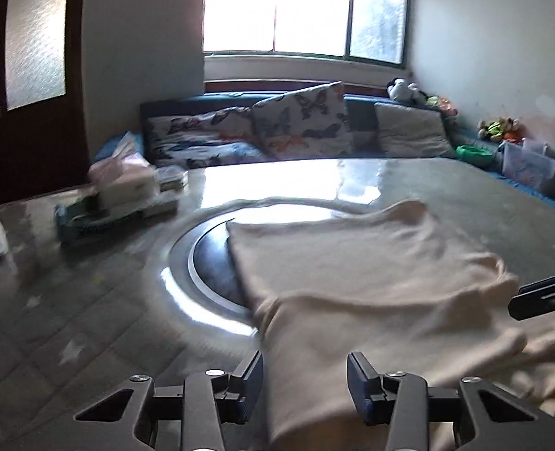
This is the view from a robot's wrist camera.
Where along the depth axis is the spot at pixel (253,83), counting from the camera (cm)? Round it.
~234 centimetres
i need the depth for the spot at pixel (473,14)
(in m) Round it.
~2.15 metres
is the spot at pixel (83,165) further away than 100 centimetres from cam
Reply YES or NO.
YES
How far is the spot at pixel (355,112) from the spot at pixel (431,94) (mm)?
~1172 millimetres
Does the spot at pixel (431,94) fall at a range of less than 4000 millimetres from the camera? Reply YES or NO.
YES
